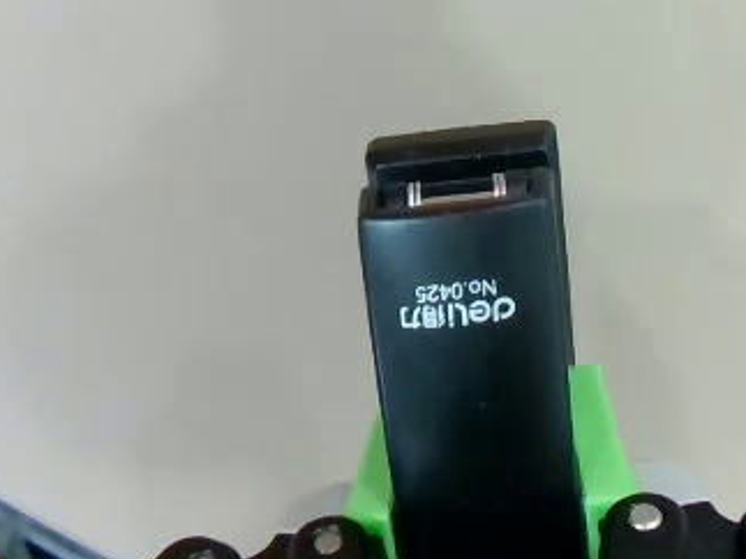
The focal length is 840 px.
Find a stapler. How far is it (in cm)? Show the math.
Position in the image: (470, 366)
Edges: (383, 429), (574, 414)
Apparent size = √((574 - 383)² + (429 - 414)²) = 192 px
Actual size ≈ 2.7 cm
Distance from the camera = focal length × actual size / apparent size = 840 × 2.7 / 192 = 11.8 cm
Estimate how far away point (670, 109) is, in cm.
23.0
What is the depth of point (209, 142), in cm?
22.8
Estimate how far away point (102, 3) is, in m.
0.214
